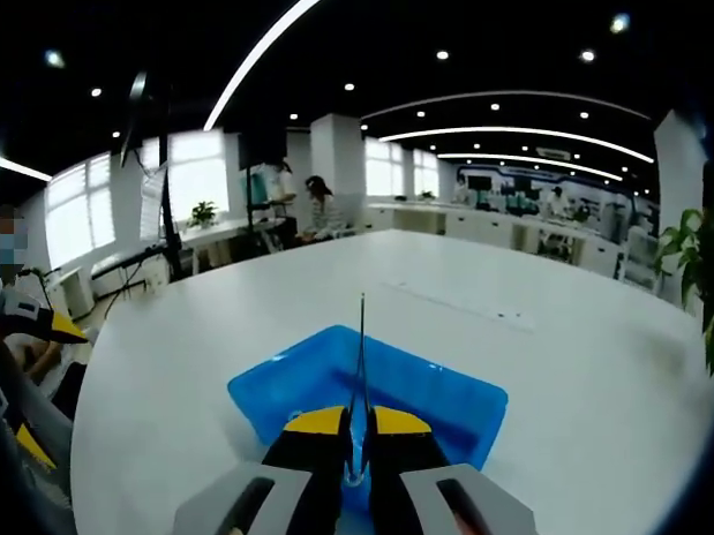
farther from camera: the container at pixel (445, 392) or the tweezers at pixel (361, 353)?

the tweezers

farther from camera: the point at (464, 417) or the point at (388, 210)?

the point at (388, 210)

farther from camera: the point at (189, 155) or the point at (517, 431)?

the point at (189, 155)

